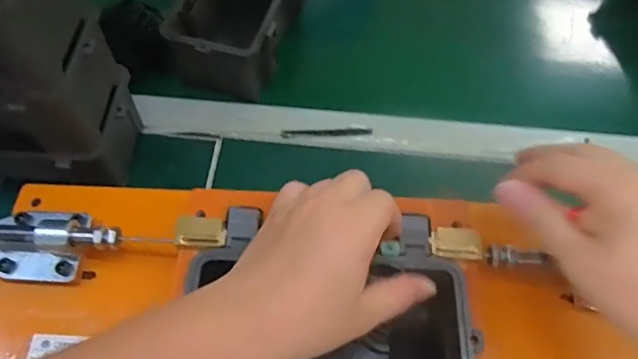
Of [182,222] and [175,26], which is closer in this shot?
[182,222]

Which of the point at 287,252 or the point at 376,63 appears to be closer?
the point at 287,252

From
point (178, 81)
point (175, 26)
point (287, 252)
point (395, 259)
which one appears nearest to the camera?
point (287, 252)

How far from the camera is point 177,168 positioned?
53.1 cm

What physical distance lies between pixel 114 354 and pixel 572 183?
252 millimetres

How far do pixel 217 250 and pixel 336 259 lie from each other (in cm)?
10.3

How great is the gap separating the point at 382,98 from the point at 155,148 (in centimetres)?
52.5

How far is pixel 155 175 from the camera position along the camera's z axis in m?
0.522

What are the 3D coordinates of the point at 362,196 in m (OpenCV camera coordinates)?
(0.025, 0.010, 0.298)

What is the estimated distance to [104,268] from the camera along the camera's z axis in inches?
14.28

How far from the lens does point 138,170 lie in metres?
0.508

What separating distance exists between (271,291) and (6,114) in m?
0.240

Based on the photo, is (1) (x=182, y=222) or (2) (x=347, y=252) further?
(1) (x=182, y=222)

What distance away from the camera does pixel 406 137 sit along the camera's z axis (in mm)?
511

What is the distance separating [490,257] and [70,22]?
1.075 feet

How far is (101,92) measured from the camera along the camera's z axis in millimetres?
408

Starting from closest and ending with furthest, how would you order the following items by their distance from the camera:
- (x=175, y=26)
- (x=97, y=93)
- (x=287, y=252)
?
(x=287, y=252), (x=97, y=93), (x=175, y=26)

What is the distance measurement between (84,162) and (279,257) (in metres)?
0.229

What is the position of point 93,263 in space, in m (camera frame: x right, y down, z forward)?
(-0.156, 0.058, 0.361)

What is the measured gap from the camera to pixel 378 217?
0.291m

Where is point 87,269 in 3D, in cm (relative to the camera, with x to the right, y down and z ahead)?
(-16.0, 6.2, 36.0)

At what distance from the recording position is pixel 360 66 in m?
0.942

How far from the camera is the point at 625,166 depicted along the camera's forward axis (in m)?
0.277
